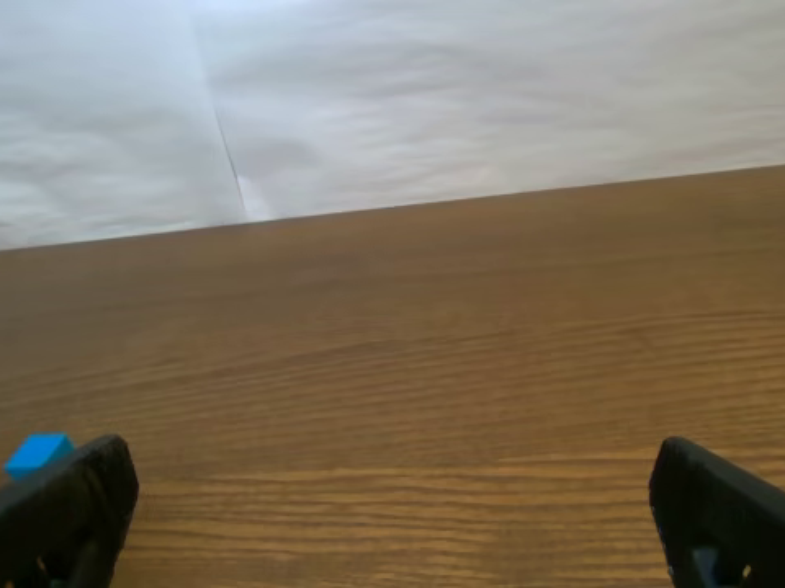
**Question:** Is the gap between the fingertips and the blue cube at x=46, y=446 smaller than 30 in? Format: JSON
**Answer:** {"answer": true}

